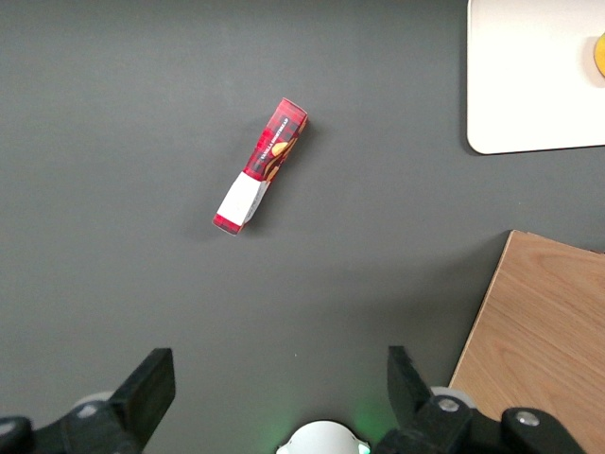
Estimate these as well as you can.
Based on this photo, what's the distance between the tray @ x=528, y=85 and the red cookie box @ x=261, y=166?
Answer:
The estimated distance from the red cookie box to the tray is 465 millimetres.
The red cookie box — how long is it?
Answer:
The longest measurement of the red cookie box is around 210 millimetres.
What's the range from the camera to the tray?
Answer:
The tray has a depth from the camera of 603 millimetres.
